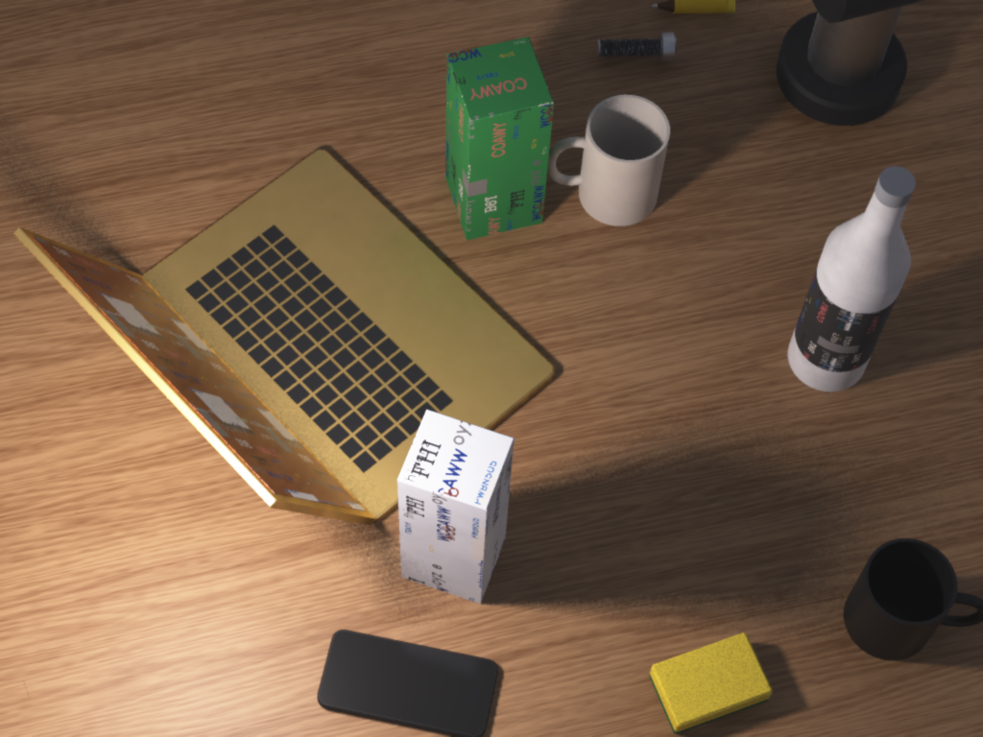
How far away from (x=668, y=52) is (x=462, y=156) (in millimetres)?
308

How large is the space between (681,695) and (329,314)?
0.496 metres

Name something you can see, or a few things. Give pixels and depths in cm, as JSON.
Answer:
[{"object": "box", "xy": [497, 136], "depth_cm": 165.8}, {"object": "mug", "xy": [907, 596], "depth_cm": 163.2}]

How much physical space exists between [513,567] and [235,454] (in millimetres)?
304

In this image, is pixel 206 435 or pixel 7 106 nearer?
pixel 206 435

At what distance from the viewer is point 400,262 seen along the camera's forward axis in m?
1.773

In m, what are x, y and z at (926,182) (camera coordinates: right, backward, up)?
(0.445, -1.851, 0.190)

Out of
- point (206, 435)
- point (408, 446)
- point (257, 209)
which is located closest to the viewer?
point (206, 435)

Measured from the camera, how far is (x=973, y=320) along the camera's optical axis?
1.775 m

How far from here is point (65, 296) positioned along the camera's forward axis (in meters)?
1.758

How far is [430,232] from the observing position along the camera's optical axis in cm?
180.5

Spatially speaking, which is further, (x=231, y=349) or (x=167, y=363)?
(x=231, y=349)

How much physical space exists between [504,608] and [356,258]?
38.5 centimetres

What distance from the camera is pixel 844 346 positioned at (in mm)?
1655

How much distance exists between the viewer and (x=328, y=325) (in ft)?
5.696

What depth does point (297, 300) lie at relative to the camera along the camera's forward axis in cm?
174.8

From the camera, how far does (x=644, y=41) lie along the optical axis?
6.227 feet

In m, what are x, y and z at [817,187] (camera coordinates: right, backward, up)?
(0.332, -1.844, 0.184)
